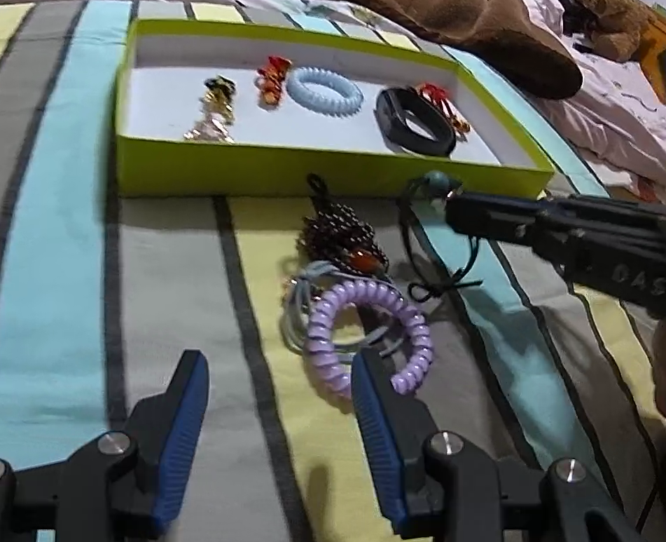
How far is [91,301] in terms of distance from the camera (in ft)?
0.47

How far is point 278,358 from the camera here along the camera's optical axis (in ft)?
0.52

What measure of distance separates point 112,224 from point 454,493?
6.55 inches

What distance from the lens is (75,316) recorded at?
138mm

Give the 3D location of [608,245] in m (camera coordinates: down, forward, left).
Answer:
(-0.007, 0.126, -0.096)

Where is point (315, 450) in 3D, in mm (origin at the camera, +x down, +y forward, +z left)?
(62, 140, 5)

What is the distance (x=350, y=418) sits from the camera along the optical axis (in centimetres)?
15.2

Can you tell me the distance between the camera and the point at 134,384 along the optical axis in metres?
0.13

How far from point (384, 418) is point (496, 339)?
0.423ft

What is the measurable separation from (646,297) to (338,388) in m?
0.11

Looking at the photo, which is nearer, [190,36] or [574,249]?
[574,249]

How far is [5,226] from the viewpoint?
146 millimetres

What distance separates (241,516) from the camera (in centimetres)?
11.8

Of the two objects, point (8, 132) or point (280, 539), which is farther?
point (8, 132)

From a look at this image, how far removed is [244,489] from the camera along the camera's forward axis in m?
0.12

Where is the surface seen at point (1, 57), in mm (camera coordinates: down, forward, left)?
(-158, 218, 240)

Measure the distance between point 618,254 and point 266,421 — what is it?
133 mm

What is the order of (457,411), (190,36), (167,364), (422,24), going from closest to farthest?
1. (167,364)
2. (457,411)
3. (190,36)
4. (422,24)

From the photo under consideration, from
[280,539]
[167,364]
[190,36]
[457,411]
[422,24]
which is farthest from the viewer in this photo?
[422,24]

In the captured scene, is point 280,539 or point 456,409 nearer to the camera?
point 280,539

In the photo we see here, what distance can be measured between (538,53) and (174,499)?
2.398 ft

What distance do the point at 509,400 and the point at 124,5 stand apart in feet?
1.41

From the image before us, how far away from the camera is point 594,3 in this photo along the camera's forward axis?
1122 mm
